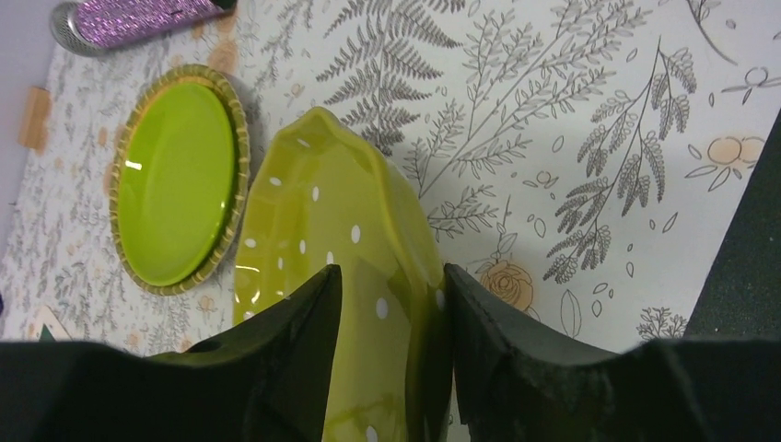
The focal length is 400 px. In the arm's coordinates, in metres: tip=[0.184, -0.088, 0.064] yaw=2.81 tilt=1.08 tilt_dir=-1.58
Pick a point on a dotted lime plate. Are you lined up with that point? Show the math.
Dotted lime plate: pixel (359, 212)
Where the gripper would land if lowered straight down: (456, 273)
Error right in the image ≈ -0.018 m
Error up in the image ≈ 0.025 m
Image right, in the arm's axes = (cos(yaw), sin(yaw)) = (cos(2.81), sin(2.81)) = (-0.946, 0.326)
Image up, in the arm's axes = (-sin(yaw), cos(yaw)) = (-0.326, -0.946)
Move = error right × image right + error up × image up = -0.018 × (-0.946, 0.326) + 0.025 × (-0.326, -0.946) = (0.009, -0.030) m
Goal = tip + move = (0.184, -0.088) + (0.009, -0.030) = (0.193, -0.118) m
Distance to move = √(0.009² + (-0.030)²) = 0.031 m
Lined up (within 0.02 m)? 0.031 ≥ 0.02, so no
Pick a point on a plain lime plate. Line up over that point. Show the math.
Plain lime plate: pixel (176, 180)
Where the gripper would land if lowered straight down: (456, 273)
Error right in the image ≈ -0.216 m
Error up in the image ≈ 0.071 m
Image right, in the arm's axes = (cos(yaw), sin(yaw)) = (cos(2.81), sin(2.81)) = (-0.946, 0.326)
Image up, in the arm's axes = (-sin(yaw), cos(yaw)) = (-0.326, -0.946)
Move = error right × image right + error up × image up = -0.216 × (-0.946, 0.326) + 0.071 × (-0.326, -0.946) = (0.181, -0.138) m
Goal = tip + move = (0.184, -0.088) + (0.181, -0.138) = (0.365, -0.226) m
Distance to move = √(0.181² + (-0.138)²) = 0.228 m
Lined up already (within 0.02 m)? 0.228 ≥ 0.02, so no
